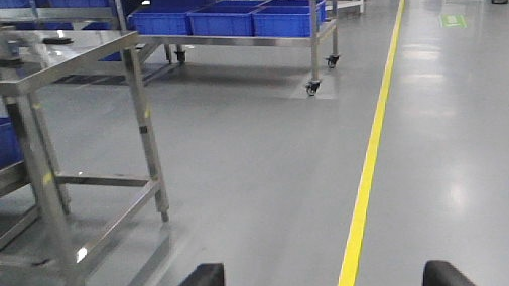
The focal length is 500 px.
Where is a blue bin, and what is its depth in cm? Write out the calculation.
Pixel: (216, 19)
Edges: (189, 19), (252, 19)
Apparent size = 252 − 189 = 63 px
Real size ≈ 48.0 cm
Distance = focal length × real size / apparent size = 500 × 48.0 / 63 = 381.0 cm
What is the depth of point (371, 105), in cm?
338.7
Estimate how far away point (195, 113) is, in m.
3.334
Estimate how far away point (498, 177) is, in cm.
240.4
